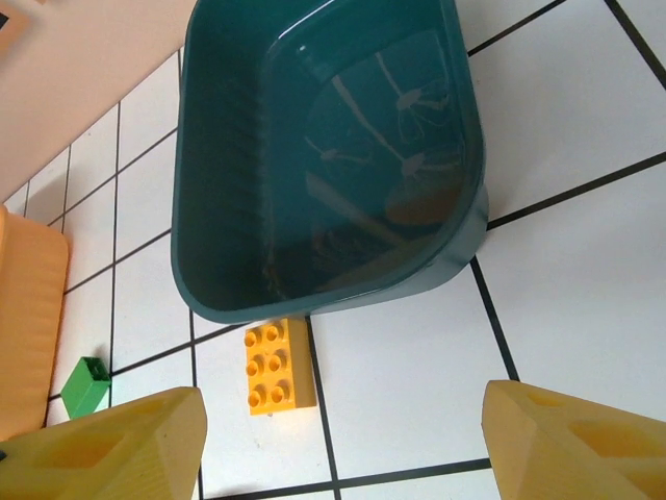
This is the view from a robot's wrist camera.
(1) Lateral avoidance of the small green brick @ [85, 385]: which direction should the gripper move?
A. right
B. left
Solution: A. right
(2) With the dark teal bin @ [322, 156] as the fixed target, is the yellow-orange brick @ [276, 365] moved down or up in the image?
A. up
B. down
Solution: A. up
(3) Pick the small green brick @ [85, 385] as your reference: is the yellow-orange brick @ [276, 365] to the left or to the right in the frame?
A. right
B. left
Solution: A. right
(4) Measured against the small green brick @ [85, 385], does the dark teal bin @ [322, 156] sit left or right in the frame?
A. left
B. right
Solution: B. right
